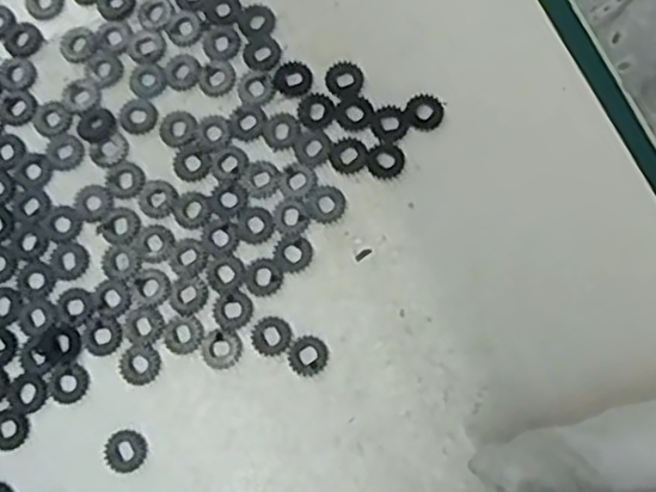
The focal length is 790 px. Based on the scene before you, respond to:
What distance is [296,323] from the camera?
0.691 ft

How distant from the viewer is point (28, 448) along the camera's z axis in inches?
8.20

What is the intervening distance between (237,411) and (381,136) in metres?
0.084

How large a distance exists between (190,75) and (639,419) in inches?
5.91

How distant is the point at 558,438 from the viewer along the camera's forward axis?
17.8 cm

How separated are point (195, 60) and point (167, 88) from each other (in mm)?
11

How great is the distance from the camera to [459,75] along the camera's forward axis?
222 millimetres

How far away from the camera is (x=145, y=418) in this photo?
209mm

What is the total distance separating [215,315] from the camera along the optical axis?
0.212m

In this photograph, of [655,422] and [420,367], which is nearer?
[655,422]

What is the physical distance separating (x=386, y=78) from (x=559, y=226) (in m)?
0.064

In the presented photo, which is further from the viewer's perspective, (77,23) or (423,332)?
(77,23)

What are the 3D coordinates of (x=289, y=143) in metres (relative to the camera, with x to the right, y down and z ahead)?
(-0.011, -0.028, 0.220)

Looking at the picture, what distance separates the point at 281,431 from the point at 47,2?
14.2 cm

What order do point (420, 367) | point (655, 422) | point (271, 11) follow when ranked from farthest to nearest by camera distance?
point (271, 11) > point (420, 367) > point (655, 422)

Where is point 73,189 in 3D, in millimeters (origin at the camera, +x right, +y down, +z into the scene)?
(-71, -16, 222)

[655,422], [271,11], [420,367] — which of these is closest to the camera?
[655,422]

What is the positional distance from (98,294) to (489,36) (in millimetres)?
131

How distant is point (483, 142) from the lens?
217 mm

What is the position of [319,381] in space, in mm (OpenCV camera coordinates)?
(-2, 36, 208)

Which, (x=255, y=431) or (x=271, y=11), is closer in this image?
(x=255, y=431)

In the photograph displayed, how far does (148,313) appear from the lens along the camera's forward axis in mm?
214

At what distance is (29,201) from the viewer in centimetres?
22.3
